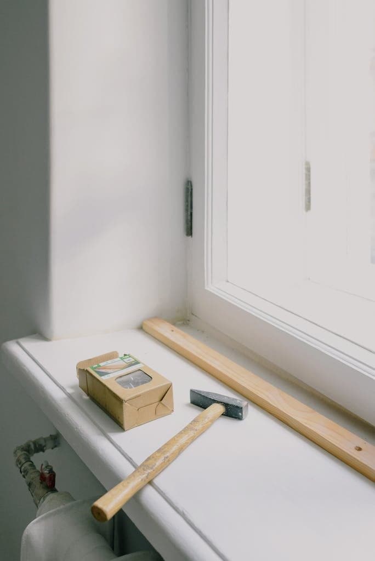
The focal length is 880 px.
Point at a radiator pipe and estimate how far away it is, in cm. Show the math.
Pixel: (30, 466)
Edges: (35, 439), (37, 506)
Apparent span = sqrt((37 - 35)^2 + (506 - 439)^2) = 67 px
True span ≈ 11.8 cm
Depth = focal length * true span / apparent span = 880 * 11.8 / 67 = 155.0 cm
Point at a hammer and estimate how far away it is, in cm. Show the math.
Pixel: (169, 450)
Edges: (94, 517), (231, 397)
Apparent span = sqrt((231 - 94)^2 + (517 - 397)^2) = 182 px
True span ≈ 25.7 cm
Depth = focal length * true span / apparent span = 880 * 25.7 / 182 = 124.3 cm
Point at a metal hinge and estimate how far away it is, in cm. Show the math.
Pixel: (188, 208)
Edges: (188, 179), (188, 235)
Apparent span = 235 - 179 = 56 px
True span ≈ 10.7 cm
Depth = focal length * true span / apparent span = 880 * 10.7 / 56 = 168.1 cm
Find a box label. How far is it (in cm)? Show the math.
Pixel: (116, 366)
Edges: (94, 371), (139, 361)
Apparent span = sqrt((139 - 94)^2 + (371 - 361)^2) = 46 px
True span ≈ 7.4 cm
Depth = focal length * true span / apparent span = 880 * 7.4 / 46 = 141.6 cm
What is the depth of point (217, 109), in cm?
161.0
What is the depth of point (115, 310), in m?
1.669
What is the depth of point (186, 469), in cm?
122.4
